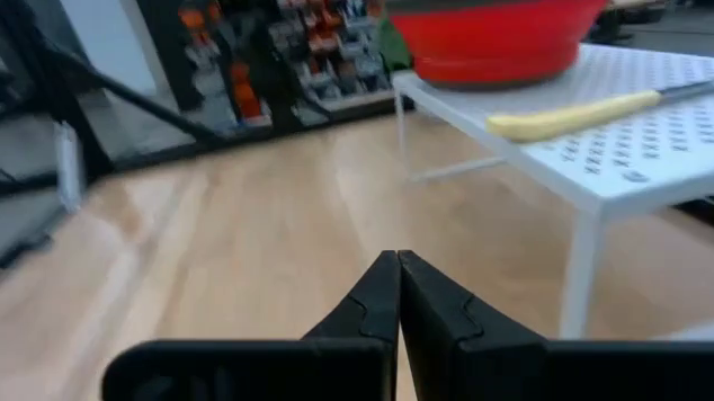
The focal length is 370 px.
Okay, the spot at (323,18) versus the spot at (285,37): which one's closer to the camera?
The spot at (285,37)
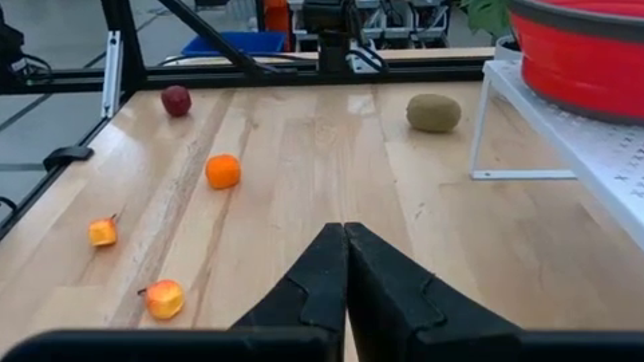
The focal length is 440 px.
Okay, the spot at (623,3) versus the spot at (51,121): which one's closer to the camera?
The spot at (623,3)
